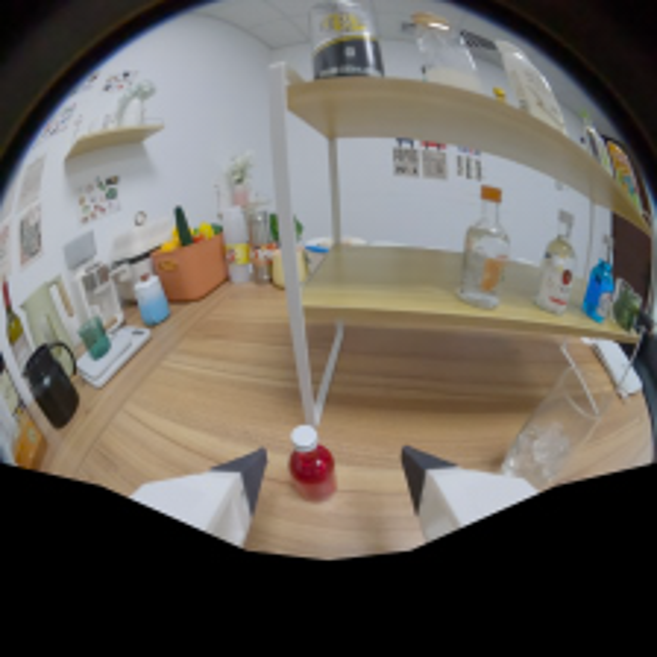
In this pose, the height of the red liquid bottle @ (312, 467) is 10 cm.
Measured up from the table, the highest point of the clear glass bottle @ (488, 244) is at 25 cm.
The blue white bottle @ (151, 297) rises 11 cm from the table.
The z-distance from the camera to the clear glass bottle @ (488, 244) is 15 cm.
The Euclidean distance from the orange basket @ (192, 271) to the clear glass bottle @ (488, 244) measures 61 cm.
